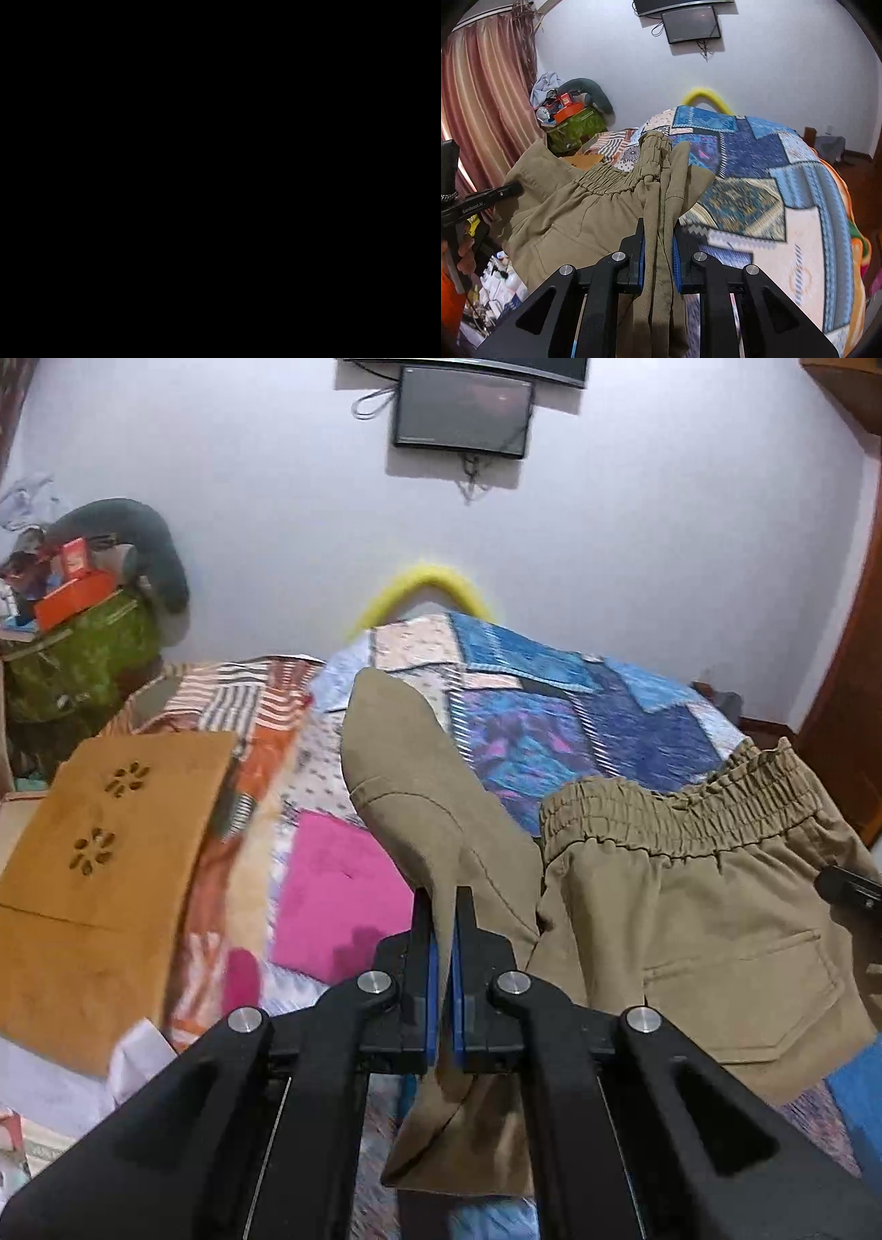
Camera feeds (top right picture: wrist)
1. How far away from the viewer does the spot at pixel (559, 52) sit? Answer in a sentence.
The distance between the lens and the spot at pixel (559, 52) is 116.9 cm.
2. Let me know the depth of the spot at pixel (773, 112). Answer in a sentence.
From where the picture was taken, the spot at pixel (773, 112) is about 104.6 cm away.
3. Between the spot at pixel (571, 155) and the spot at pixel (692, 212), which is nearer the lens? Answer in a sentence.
Between the spot at pixel (571, 155) and the spot at pixel (692, 212), the nearer to the camera turns out to be the spot at pixel (692, 212).
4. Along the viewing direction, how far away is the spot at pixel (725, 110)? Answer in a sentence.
In camera coordinates, the spot at pixel (725, 110) has a depth of 118.8 cm.
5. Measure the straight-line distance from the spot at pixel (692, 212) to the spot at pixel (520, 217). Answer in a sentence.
Going straight from the spot at pixel (692, 212) to the spot at pixel (520, 217) covers 29.2 cm.
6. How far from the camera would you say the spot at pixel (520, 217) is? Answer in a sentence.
The camera is separated from the spot at pixel (520, 217) by 19.6 cm.
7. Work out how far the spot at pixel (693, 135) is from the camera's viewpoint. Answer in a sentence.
The z-distance from the camera to the spot at pixel (693, 135) is 54.7 cm.
